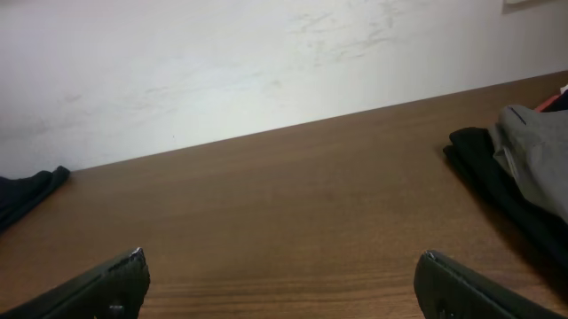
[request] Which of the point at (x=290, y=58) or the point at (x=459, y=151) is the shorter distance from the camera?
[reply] The point at (x=459, y=151).
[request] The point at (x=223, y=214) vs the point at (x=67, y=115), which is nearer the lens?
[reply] The point at (x=223, y=214) is nearer the lens.
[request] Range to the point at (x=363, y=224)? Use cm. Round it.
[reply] 33 centimetres, roughly.
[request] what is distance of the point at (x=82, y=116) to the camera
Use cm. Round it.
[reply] Around 66 centimetres.
